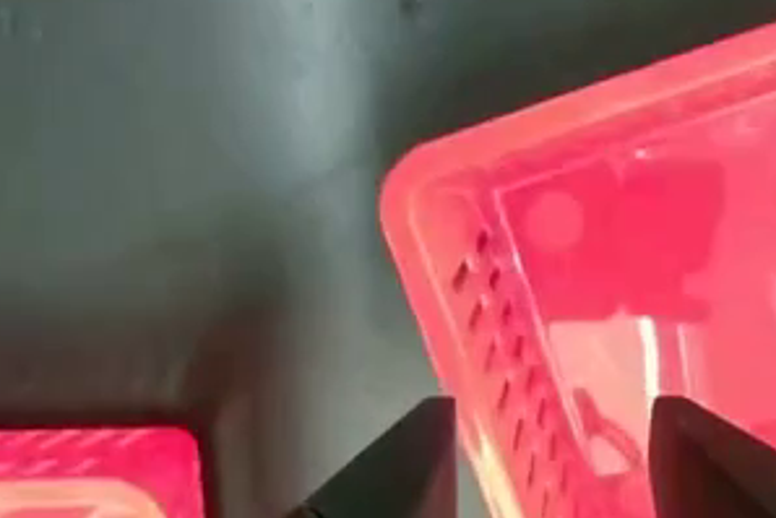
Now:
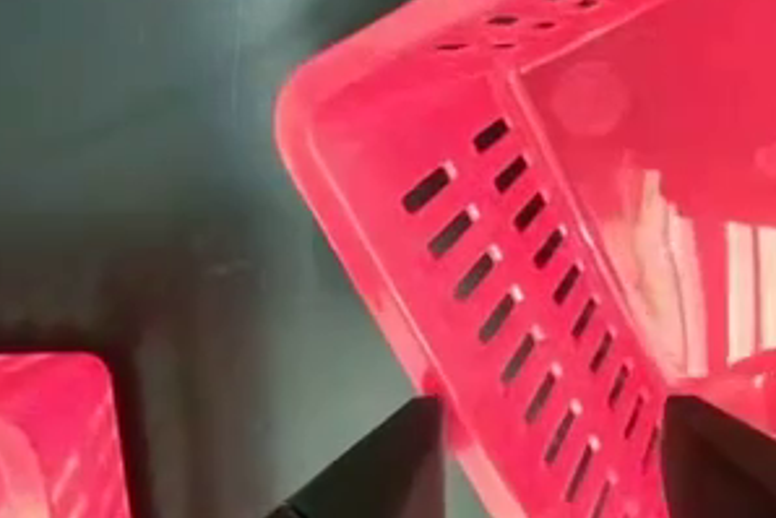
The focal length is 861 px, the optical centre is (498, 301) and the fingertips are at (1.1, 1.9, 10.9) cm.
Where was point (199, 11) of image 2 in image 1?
[275, 142]
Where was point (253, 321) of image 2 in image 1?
[312, 400]
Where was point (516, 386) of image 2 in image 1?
[519, 457]
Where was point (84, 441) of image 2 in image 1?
[181, 507]
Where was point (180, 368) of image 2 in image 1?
[251, 442]
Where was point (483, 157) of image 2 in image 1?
[481, 258]
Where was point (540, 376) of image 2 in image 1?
[528, 454]
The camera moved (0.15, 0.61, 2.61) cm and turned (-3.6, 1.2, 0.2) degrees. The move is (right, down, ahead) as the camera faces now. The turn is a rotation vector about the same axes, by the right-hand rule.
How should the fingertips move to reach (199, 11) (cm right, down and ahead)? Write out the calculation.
In image 1: (275, 142)
Lens distortion: small
Without the rotation = (275, 142) rotated by (3.6, -1.2, -0.2) degrees = (252, 85)
Shift in y = 85 - 11 = 74 px
Pixels from centre = 85 - 301 = -216 px
Depth = (focal length * move down - pixels from centre * move ahead) / shift = (861 * 0.61 - (-216) * 2.61) / 74 = (525.21 - (-563.76)) / 74 = 1088.97 / 74 = 14.7 cm
Right of the camera = (x - centre x) * depth / focal length = (199 - 498) * 14.7 / 861 = -5.1 cm
Down from the camera = (y - centre y) * depth / focal length = (11 - 301) * 14.7 / 861 = -5.0 cm
From the fingertips = (right, down, depth) - fingertips = (-5.1, -5.0, 14.7) - (1.1, 1.9, 10.9) = (-6.2, -6.9, 3.8) cm
Between the fingers? no
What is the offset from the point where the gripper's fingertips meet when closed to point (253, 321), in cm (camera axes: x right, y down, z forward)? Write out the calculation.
In image 1: (312, 400)
Lens distortion: small
Without the rotation = (312, 400) rotated by (3.6, -1.2, -0.2) degrees = (294, 347)
Shift in x = 294 - 253 = 41 px
Pixels from centre = 294 - 498 = -204 px
Depth = (focal length * move right - pixels from centre * move ahead) / shift = (861 * 0.15 - (-204) * 2.61) / 41 = (129.15 - (-532.44)) / 41 = 661.59 / 41 = 16.1 cm
Right of the camera = (x - centre x) * depth / focal length = (253 - 498) * 16.1 / 861 = -4.6 cm
Down from the camera = (y - centre y) * depth / focal length = (321 - 301) * 16.1 / 861 = 0.4 cm
From the fingertips = (right, down, depth) - fingertips = (-4.6, 0.4, 16.1) - (1.1, 1.9, 10.9) = (-5.7, -1.5, 5.2) cm
Between the fingers? no
